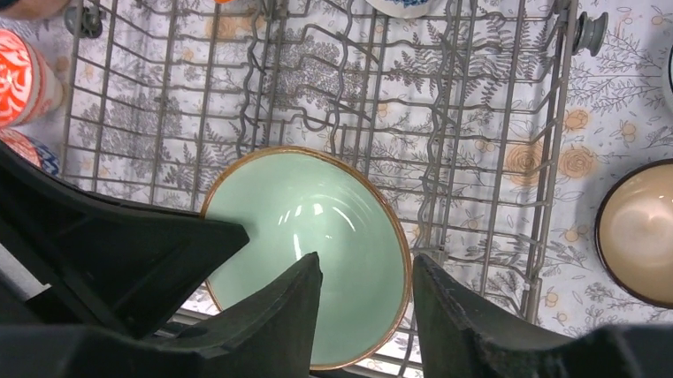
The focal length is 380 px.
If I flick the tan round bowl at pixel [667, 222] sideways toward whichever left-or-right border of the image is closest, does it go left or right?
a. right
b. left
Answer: a.
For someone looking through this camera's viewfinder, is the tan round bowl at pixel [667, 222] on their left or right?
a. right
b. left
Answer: a.
